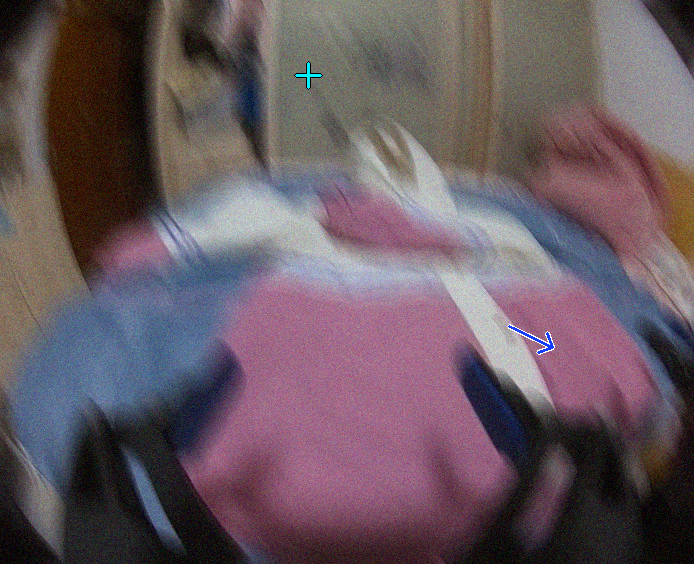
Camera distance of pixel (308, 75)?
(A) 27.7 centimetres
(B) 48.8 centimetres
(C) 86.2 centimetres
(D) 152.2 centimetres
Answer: C
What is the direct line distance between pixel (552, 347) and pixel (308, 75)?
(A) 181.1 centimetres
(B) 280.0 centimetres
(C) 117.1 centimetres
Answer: C
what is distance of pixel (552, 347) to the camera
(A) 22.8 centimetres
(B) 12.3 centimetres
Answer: A
